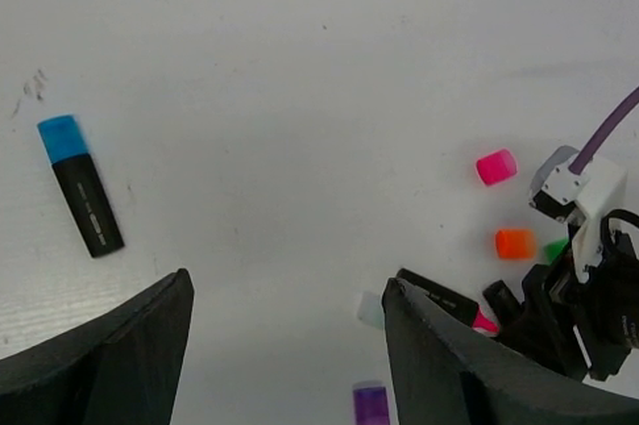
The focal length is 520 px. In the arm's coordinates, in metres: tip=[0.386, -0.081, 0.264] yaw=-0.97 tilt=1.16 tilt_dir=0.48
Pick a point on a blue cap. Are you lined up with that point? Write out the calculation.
Blue cap: pixel (62, 137)
Going straight down, the gripper lands at: (208, 334)
Offset right in the image ≈ -0.115 m
Offset up in the image ≈ 0.135 m
Image right, in the arm's axes = (cos(yaw), sin(yaw)) = (cos(-0.97), sin(-0.97)) = (0.565, -0.825)
Image up, in the arm's axes = (-sin(yaw), cos(yaw)) = (0.825, 0.565)
Move = offset right × image right + offset up × image up = -0.115 × (0.565, -0.825) + 0.135 × (0.825, 0.565) = (0.046, 0.171) m
New position = tip + move = (0.386, -0.081) + (0.046, 0.171) = (0.432, 0.090) m
Length of the move = √(0.046² + 0.171²) = 0.177 m
Lined up (within 0.02 m)? 0.177 ≥ 0.02, so no
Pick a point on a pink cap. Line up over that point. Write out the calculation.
Pink cap: pixel (498, 165)
Going straight down, the gripper lands at: (208, 334)
Offset right in the image ≈ 0.252 m
Offset up in the image ≈ 0.161 m
Image right, in the arm's axes = (cos(yaw), sin(yaw)) = (cos(-0.97), sin(-0.97)) = (0.565, -0.825)
Image up, in the arm's axes = (-sin(yaw), cos(yaw)) = (0.825, 0.565)
Move = offset right × image right + offset up × image up = 0.252 × (0.565, -0.825) + 0.161 × (0.825, 0.565) = (0.275, -0.117) m
New position = tip + move = (0.386, -0.081) + (0.275, -0.117) = (0.661, -0.198) m
Length of the move = √(0.275² + (-0.117)²) = 0.299 m
Already lined up (within 0.02 m)? 0.299 ≥ 0.02, so no
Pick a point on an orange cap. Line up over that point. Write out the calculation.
Orange cap: pixel (515, 244)
Going straight down, the gripper lands at: (208, 334)
Offset right in the image ≈ 0.265 m
Offset up in the image ≈ 0.088 m
Image right, in the arm's axes = (cos(yaw), sin(yaw)) = (cos(-0.97), sin(-0.97)) = (0.565, -0.825)
Image up, in the arm's axes = (-sin(yaw), cos(yaw)) = (0.825, 0.565)
Move = offset right × image right + offset up × image up = 0.265 × (0.565, -0.825) + 0.088 × (0.825, 0.565) = (0.222, -0.169) m
New position = tip + move = (0.386, -0.081) + (0.222, -0.169) = (0.608, -0.250) m
Length of the move = √(0.222² + (-0.169)²) = 0.279 m
Already lined up (within 0.02 m)? 0.279 ≥ 0.02, so no
